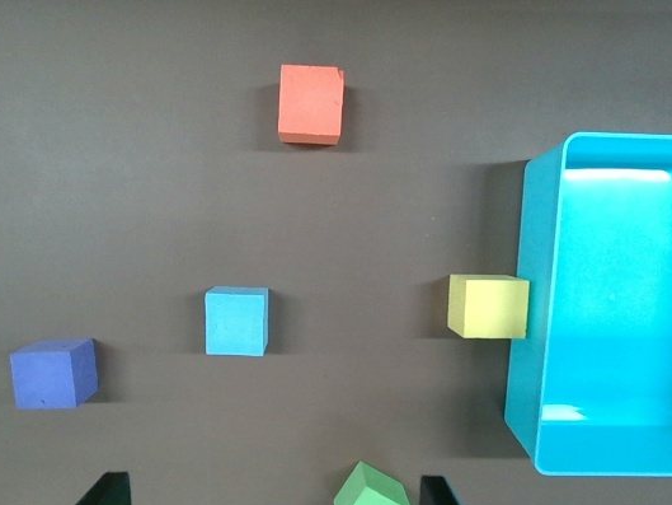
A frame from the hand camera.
Would pushing the resting blue block at [52, 372] to the left, as seen from the camera, move it toward the orange cube at [310, 113]? Return JSON. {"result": "no"}
Wedging a spacer between the orange cube at [310, 113] and the resting blue block at [52, 372], should it be placed just left or right of the orange cube at [310, 113] in the image? Return JSON. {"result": "left"}
If this image loads line by line from the bottom up, which of the orange cube at [310, 113] or the resting blue block at [52, 372] appears on screen first? Return JSON. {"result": "the resting blue block"}
